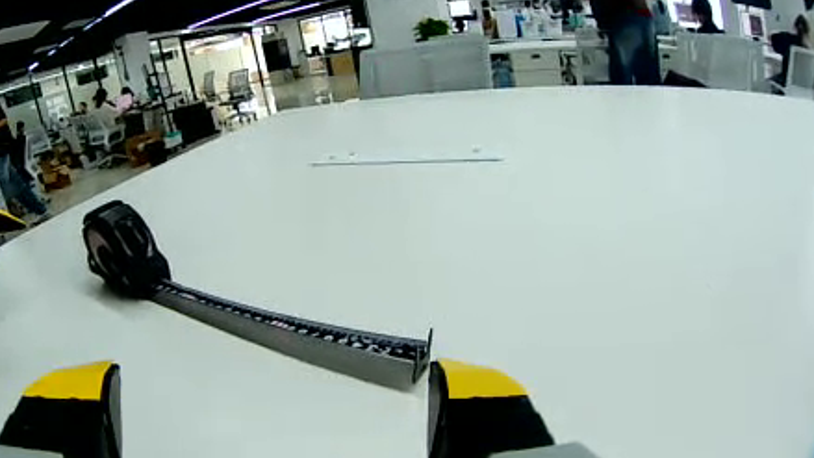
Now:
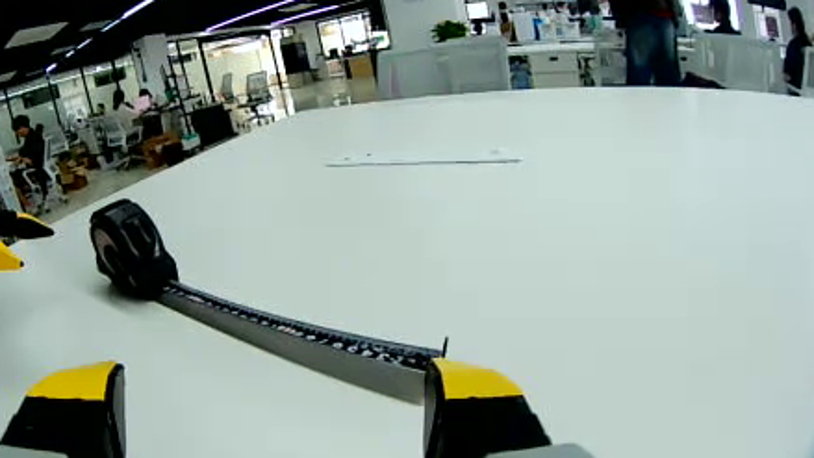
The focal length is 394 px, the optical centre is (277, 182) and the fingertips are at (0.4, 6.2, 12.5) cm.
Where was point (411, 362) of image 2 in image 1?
[398, 352]
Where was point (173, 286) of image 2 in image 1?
[166, 285]
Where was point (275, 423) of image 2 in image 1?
[273, 415]
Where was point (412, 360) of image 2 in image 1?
[399, 350]
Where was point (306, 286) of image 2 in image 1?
[297, 283]
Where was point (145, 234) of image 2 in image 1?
[138, 235]
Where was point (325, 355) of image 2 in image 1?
[318, 348]
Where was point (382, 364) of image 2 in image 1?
[373, 355]
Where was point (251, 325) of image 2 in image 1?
[245, 321]
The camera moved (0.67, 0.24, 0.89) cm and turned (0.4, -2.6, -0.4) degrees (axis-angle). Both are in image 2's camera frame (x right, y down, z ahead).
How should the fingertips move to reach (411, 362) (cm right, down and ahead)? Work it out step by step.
In image 1: (398, 352)
Lens distortion: too large to triangulate
Estimated depth ≈ 17.8 cm
Right of the camera ≈ 6.8 cm
Down from the camera ≈ 9.2 cm
Offset = (right, down, depth) − fingertips = (6.8, 9.2, 17.8) − (0.4, 6.2, 12.5) = (6.4, 3.0, 5.3) cm
Between the fingers? no
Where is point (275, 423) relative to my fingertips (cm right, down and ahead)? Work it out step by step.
In image 1: (273, 415)
Lens distortion: large, but it has little effect on this depth
Without the rotation = (273, 415) rotated by (-0.4, 2.6, 0.4) degrees = (289, 419)
Parallax in x = 289 − 275 = 14 px
Pixels from centre = 289 − 277 = 12 px
Depth = (focal length × move right − pixels from centre × move ahead) ÷ parallax = (394 × 0.67 − 12 × 0.89) ÷ 14 = (263.98 − 10.68) ÷ 14 = 253.3 ÷ 14 = 18.1 cm
Right of the camera ≈ -0.1 cm
Down from the camera ≈ 12.8 cm
Offset = (right, down, depth) − fingertips = (-0.1, 12.8, 18.1) − (0.4, 6.2, 12.5) = (-0.5, 6.6, 5.6) cm
Between the fingers? no
